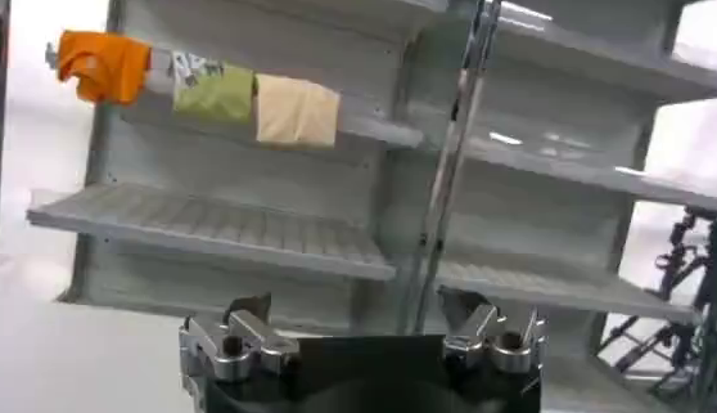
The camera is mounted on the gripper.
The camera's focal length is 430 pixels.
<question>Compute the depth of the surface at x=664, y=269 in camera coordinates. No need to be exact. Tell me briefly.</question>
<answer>I'd estimate 1.6 m.</answer>
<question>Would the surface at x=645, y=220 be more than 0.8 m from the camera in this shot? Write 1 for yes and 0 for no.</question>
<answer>1</answer>
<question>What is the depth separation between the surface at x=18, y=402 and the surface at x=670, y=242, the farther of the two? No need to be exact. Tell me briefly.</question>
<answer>About 1.3 m further away.</answer>
